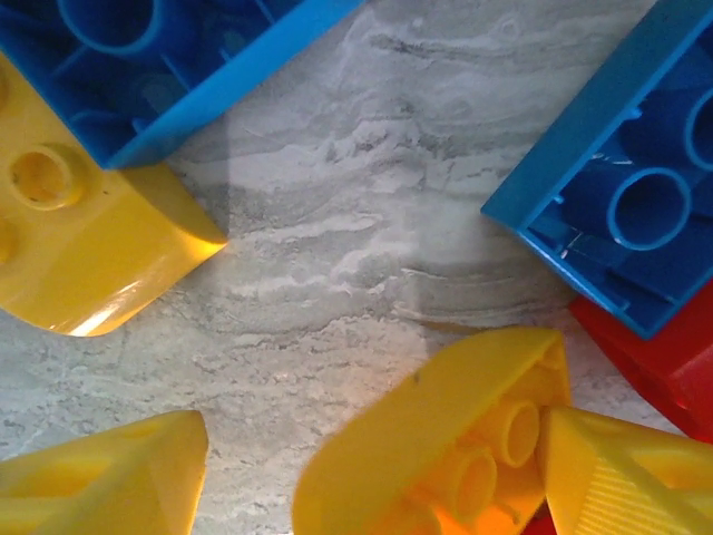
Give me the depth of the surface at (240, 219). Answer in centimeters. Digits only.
8.8

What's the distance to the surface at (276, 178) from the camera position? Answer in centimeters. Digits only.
8.6

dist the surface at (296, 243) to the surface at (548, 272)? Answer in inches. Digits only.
2.1

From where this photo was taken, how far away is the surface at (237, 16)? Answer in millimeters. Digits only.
73

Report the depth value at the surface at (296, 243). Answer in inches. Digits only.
3.5

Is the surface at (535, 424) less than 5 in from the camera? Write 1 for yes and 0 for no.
1

